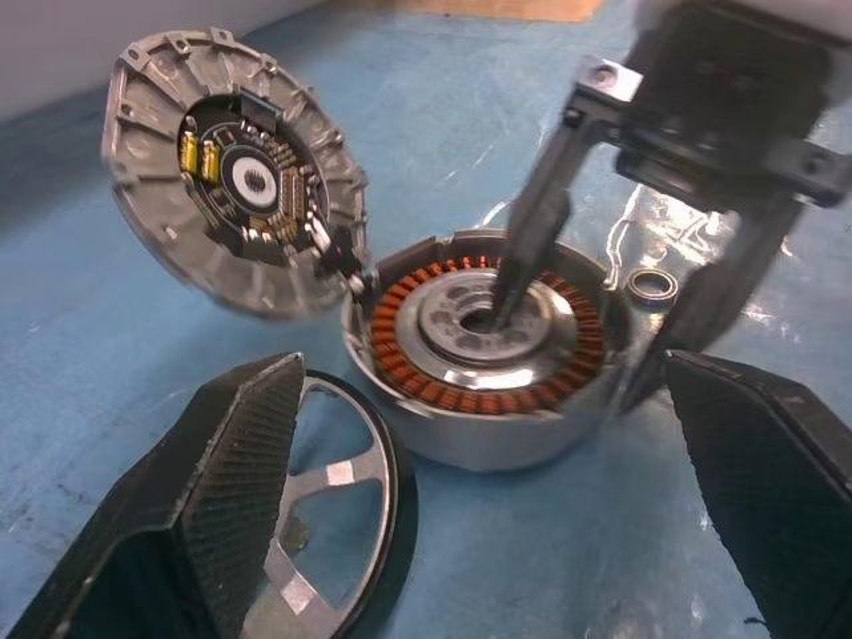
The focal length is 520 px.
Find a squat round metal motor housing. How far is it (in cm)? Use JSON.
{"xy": [474, 442], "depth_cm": 14.5}
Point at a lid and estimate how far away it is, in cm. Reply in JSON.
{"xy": [241, 183], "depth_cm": 16.0}
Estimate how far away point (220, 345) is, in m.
0.208
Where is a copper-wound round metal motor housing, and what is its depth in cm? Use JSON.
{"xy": [474, 398], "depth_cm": 14.8}
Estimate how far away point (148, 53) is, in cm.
13.3
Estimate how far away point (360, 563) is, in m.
0.141
